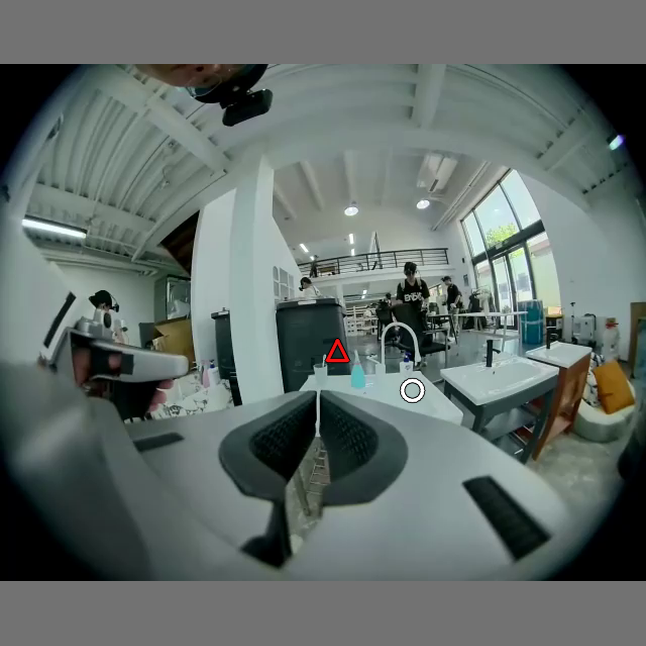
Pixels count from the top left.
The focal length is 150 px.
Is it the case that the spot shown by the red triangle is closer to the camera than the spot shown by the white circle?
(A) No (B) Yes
(A) No
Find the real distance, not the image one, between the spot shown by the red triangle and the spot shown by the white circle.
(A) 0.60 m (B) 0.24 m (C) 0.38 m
(A) 0.60 m
